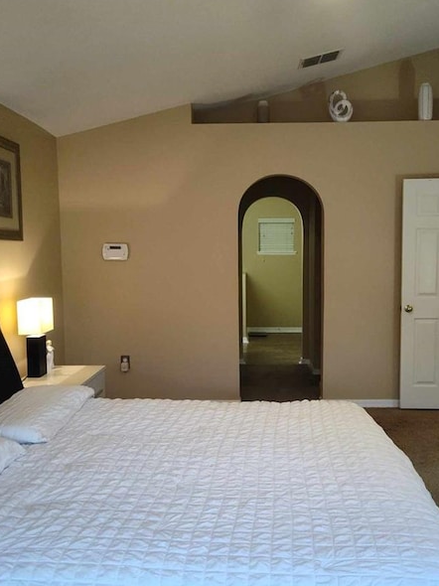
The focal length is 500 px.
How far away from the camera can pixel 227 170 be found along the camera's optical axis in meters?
4.33

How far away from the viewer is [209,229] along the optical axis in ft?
14.3

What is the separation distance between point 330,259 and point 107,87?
2249mm

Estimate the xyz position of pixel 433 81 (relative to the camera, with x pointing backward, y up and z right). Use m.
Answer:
(-4.58, 1.96, 1.99)

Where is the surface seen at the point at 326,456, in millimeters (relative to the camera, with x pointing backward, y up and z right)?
(-1896, -631, 413)

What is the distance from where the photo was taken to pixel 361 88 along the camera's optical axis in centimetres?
457

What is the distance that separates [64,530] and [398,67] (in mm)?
4654

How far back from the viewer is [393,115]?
4575mm

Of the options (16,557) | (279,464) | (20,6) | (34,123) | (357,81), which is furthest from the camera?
(357,81)

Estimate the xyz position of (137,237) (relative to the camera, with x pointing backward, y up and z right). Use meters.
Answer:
(-4.41, 0.48, -0.71)

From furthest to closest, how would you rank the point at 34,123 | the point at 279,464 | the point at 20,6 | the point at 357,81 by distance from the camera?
1. the point at 357,81
2. the point at 34,123
3. the point at 20,6
4. the point at 279,464

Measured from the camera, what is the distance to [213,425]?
2.32m

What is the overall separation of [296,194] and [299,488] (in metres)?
5.03

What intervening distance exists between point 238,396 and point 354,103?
2897mm

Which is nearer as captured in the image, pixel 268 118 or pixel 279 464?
pixel 279 464

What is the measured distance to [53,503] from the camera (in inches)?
63.8

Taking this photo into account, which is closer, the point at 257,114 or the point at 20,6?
the point at 20,6

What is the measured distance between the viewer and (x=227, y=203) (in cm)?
435

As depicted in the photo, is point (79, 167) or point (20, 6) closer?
point (20, 6)

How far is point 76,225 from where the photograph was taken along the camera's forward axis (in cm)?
442

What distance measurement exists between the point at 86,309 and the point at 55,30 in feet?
7.84

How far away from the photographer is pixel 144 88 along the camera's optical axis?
3.76 metres

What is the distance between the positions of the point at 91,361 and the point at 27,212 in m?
1.46
